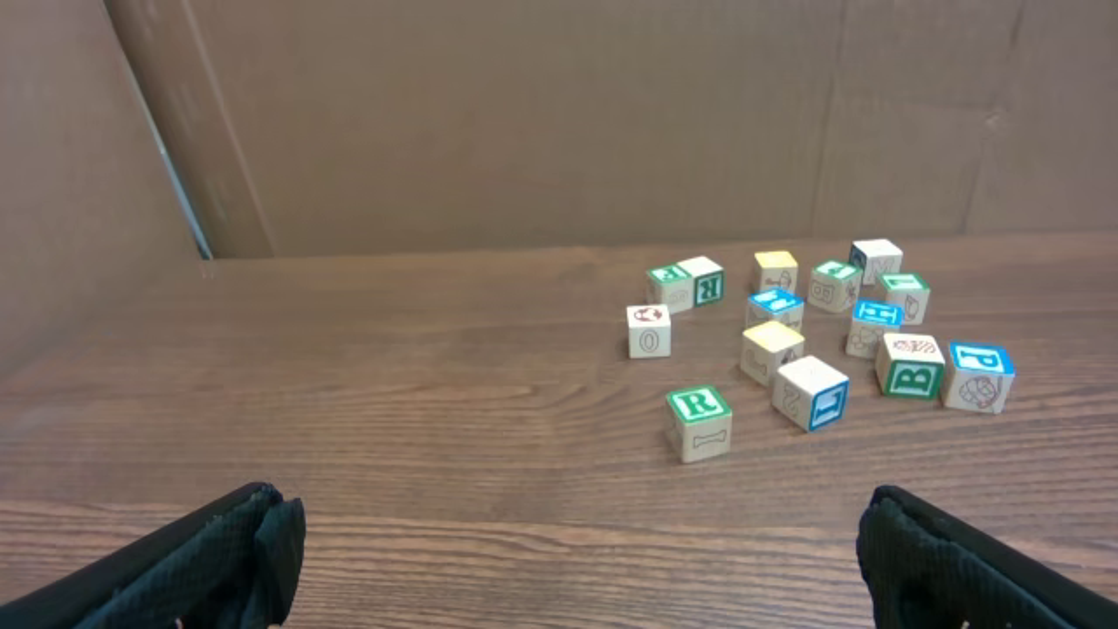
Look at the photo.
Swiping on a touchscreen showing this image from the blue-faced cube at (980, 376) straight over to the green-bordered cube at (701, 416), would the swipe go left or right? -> left
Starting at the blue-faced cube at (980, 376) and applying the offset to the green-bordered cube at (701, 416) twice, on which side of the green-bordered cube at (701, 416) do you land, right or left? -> left
